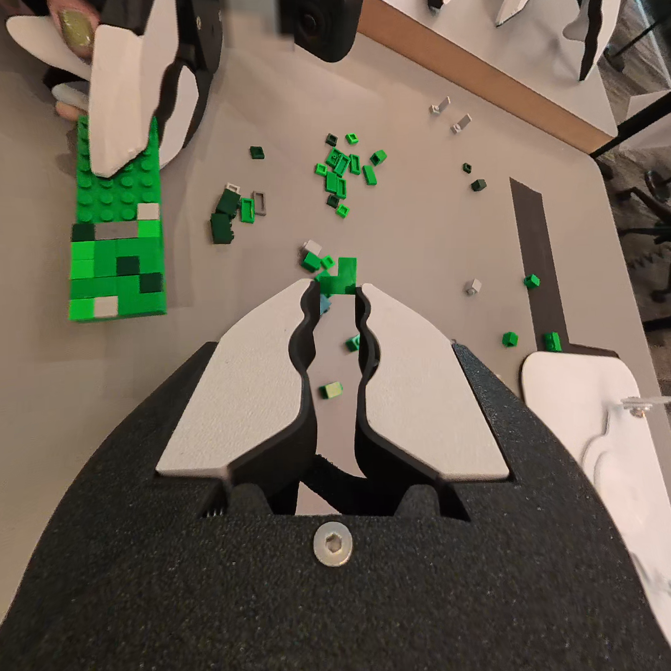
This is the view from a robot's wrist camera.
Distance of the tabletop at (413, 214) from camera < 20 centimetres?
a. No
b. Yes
a. No
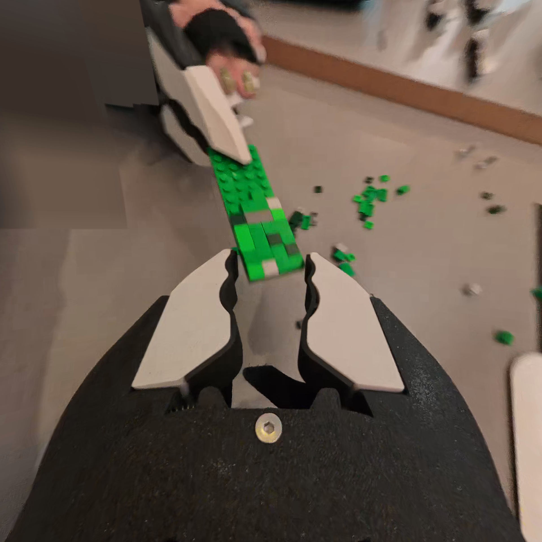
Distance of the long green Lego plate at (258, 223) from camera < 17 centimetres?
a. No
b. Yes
b. Yes
